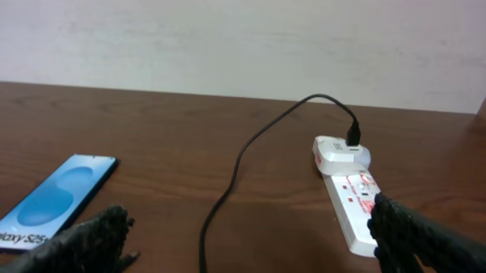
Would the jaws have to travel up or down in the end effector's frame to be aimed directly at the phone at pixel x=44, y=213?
It's down in the gripper's frame.
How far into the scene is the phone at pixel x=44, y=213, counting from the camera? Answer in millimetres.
273 mm, roughly.
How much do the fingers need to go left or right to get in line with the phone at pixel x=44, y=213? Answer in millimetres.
It comes to 221 mm to the left.
